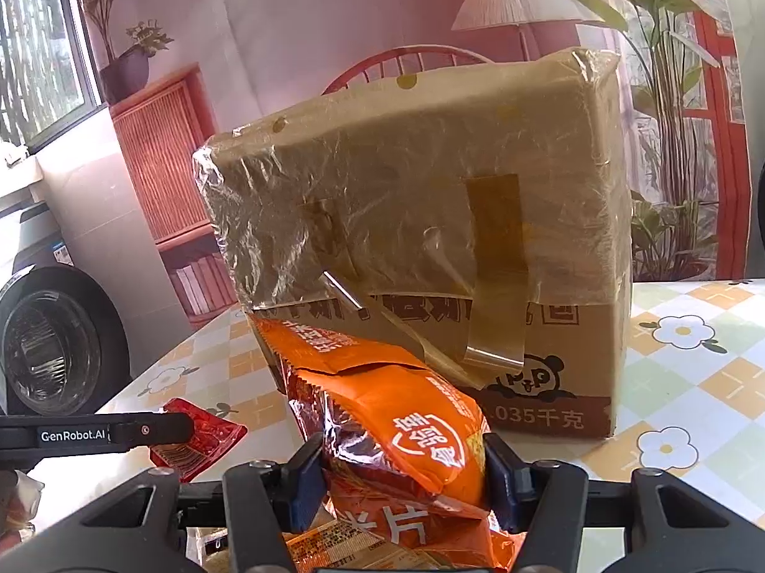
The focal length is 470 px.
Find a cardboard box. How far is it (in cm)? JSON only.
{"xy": [467, 199], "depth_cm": 22.7}
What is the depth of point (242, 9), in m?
0.604
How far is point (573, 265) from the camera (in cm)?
22.1
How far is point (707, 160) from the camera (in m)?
0.748
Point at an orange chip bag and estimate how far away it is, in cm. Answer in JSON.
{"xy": [405, 460], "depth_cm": 10.3}
